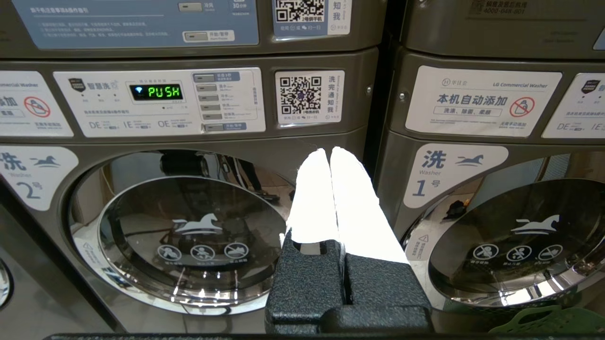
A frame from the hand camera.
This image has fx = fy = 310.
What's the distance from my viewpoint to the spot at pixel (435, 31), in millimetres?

403 millimetres

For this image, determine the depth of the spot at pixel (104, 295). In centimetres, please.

78.9 centimetres

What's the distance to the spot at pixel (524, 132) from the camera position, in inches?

19.0 inches

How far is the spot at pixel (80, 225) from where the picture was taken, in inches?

24.5 inches

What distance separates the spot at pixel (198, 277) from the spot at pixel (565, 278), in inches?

36.0 inches

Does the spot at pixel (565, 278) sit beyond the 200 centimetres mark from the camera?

no

